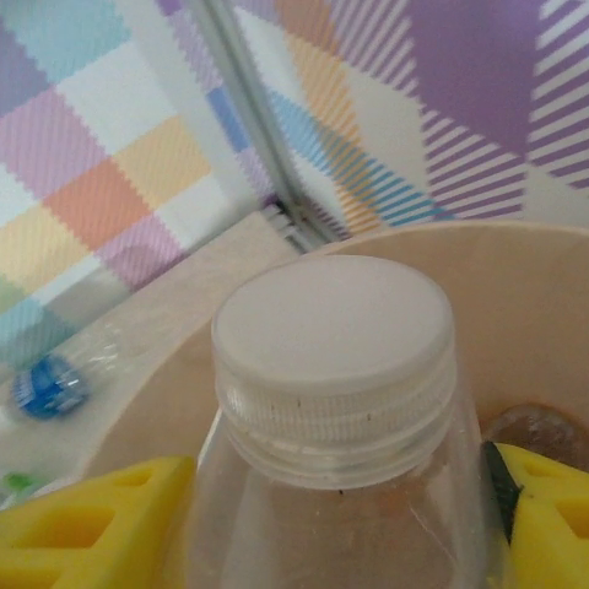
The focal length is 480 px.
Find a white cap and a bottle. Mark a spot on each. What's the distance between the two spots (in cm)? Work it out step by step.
White cap: at (335, 362), depth ~ 7.1 cm
Bottle: at (344, 479), depth ~ 7.3 cm
Difference across the image ~ 1.8 cm
Depth difference = 7.3 - 7.1 = 0.2 cm
Distance = sqrt(difference across the image**2 + depth difference**2) = sqrt(1.8**2 + 0.2**2) = 1.8 cm
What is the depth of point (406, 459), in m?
0.076
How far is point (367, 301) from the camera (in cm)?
8.3
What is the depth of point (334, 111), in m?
0.427
